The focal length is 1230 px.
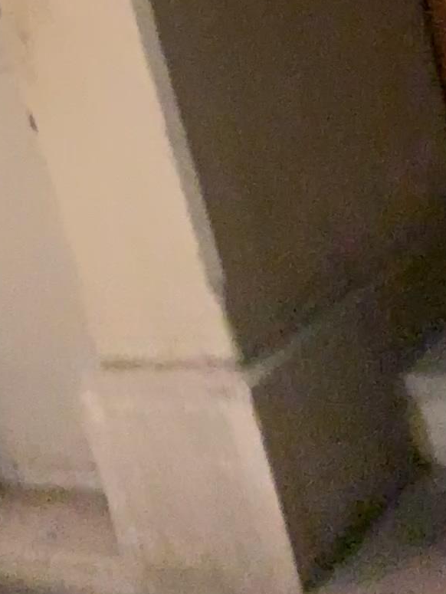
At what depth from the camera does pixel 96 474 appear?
7.28 ft

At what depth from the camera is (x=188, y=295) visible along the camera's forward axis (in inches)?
72.1

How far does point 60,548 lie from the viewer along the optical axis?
7.65 ft

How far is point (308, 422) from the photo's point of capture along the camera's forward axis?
190 centimetres

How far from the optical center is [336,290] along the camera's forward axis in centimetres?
202

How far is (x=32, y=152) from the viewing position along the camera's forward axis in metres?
2.09

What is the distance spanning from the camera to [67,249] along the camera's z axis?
1.95 metres

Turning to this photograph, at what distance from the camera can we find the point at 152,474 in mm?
1984

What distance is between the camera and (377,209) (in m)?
2.14

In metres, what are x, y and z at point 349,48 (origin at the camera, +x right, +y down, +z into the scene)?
(0.22, -0.43, 2.09)
